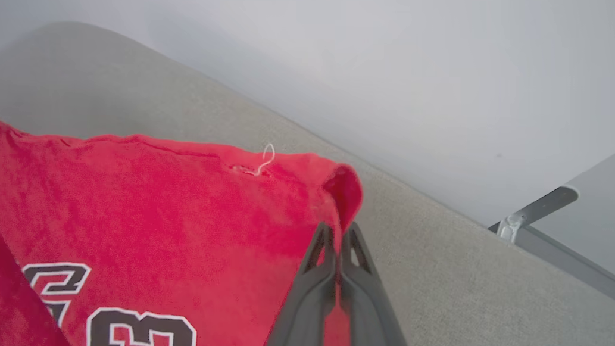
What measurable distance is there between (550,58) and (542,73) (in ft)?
0.06

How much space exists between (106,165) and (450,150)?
0.46 meters

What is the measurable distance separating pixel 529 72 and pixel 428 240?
0.718 ft

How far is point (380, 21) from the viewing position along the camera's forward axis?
1.177ft

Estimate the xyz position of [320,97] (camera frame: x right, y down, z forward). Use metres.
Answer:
(0.024, -0.137, 0.540)

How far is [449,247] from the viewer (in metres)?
0.32

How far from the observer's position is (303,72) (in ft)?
1.68

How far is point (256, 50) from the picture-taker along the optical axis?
20.95 inches

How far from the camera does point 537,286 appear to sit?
29.7cm

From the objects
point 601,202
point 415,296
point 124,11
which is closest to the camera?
point 415,296

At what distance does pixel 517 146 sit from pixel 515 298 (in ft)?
0.69

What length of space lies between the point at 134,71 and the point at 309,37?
0.26 meters

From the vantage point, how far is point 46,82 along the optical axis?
0.43 m

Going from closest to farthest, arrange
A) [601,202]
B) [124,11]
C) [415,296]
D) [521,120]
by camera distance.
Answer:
[415,296] → [521,120] → [601,202] → [124,11]

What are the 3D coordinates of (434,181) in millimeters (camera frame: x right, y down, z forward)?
(244, 17, 548)

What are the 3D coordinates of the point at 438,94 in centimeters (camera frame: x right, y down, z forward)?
(18.2, -10.9, 39.6)

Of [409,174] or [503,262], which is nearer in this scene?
[503,262]

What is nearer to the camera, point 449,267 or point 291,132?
point 449,267

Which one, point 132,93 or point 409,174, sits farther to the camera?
point 409,174

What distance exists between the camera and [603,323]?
28.0cm

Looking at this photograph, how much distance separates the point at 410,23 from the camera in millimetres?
339

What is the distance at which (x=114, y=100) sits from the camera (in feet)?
1.34

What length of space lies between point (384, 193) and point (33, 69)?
0.54 metres
